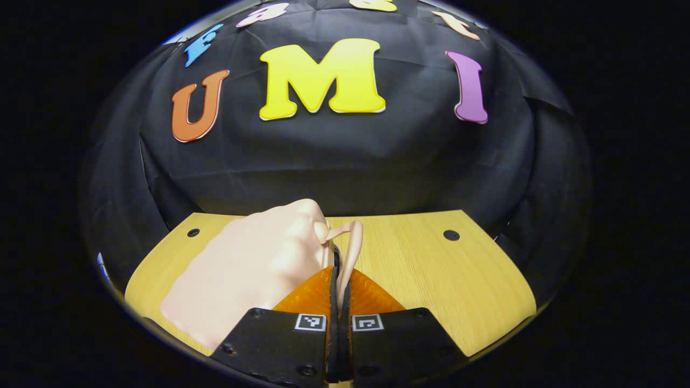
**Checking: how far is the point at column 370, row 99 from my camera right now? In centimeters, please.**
37.0 centimetres

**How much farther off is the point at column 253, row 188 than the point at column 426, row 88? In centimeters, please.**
14.7 centimetres

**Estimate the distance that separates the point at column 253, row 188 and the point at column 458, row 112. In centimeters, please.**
68.0 centimetres

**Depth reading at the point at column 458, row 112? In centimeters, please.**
36.4 centimetres

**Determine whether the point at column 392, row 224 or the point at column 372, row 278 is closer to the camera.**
The point at column 372, row 278

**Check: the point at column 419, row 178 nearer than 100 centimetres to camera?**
Yep

